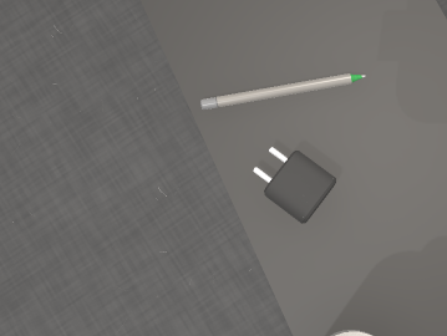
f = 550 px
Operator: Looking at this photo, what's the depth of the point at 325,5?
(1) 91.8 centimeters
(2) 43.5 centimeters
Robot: (2) 43.5 centimeters
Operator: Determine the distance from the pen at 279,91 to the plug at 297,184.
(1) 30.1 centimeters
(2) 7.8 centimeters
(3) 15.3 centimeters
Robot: (2) 7.8 centimeters
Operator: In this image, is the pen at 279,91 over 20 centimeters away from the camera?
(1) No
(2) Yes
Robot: (2) Yes
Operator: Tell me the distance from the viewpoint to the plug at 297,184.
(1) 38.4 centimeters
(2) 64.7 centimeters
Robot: (1) 38.4 centimeters
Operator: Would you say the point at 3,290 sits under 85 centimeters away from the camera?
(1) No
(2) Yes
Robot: (2) Yes
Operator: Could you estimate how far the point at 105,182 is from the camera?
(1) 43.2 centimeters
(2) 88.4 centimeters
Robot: (1) 43.2 centimeters
